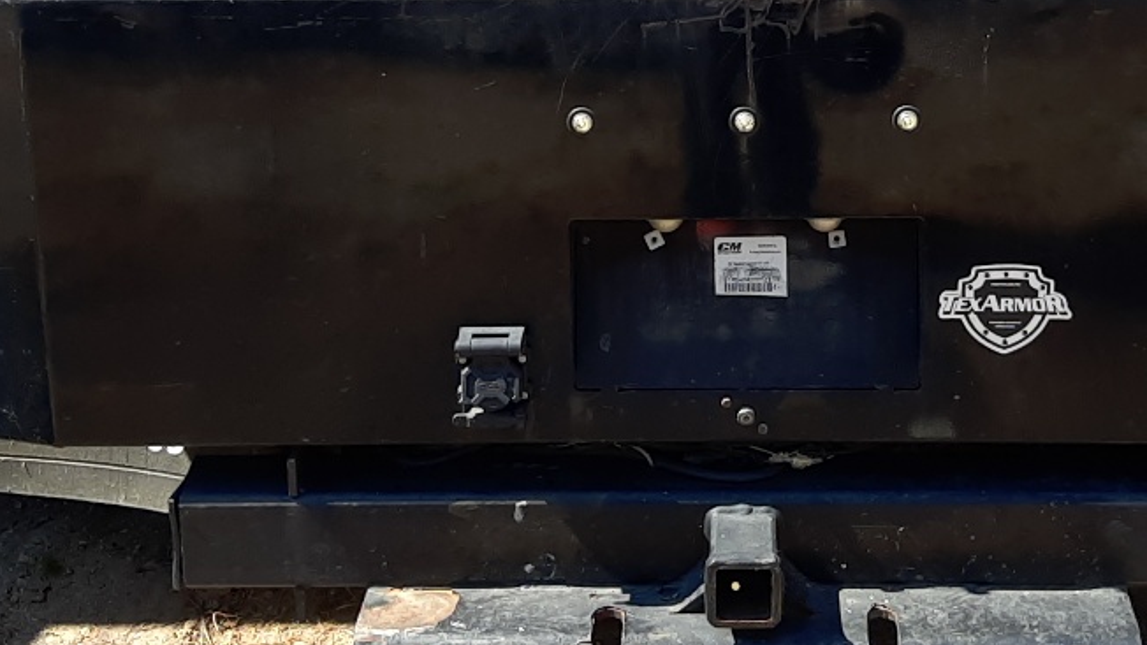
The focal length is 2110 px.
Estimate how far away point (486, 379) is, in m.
1.991
